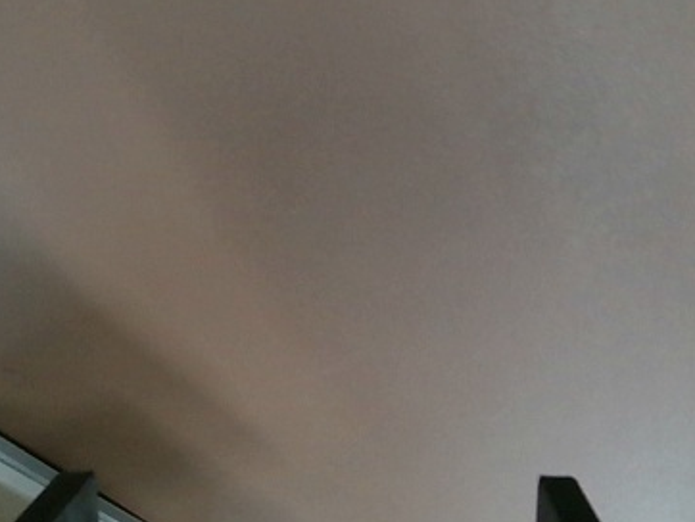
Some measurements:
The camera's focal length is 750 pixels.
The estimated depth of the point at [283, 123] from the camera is 374 mm.
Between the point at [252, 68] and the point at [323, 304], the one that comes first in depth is the point at [252, 68].
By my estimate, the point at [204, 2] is 335 mm from the camera.
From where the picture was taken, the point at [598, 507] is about 572 mm away.
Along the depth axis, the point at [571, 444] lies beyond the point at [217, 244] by 88 mm.
